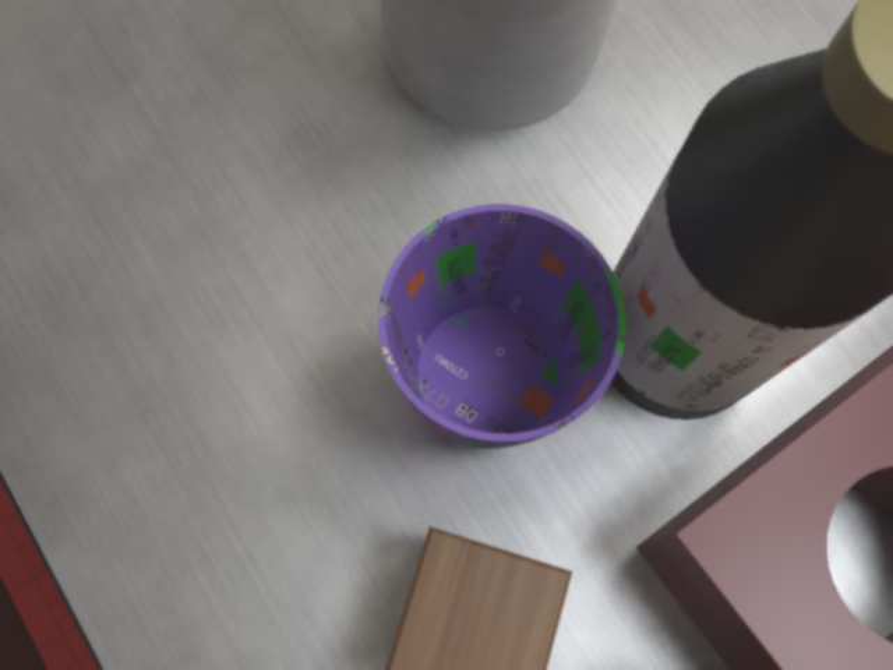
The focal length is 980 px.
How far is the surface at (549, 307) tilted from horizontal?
81°
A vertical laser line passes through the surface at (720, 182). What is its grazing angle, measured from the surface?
25°
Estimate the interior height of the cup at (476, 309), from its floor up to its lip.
6 cm
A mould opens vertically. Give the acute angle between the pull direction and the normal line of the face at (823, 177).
65°
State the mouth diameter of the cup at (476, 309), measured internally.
6 cm
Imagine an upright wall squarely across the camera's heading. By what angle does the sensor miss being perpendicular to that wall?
16°
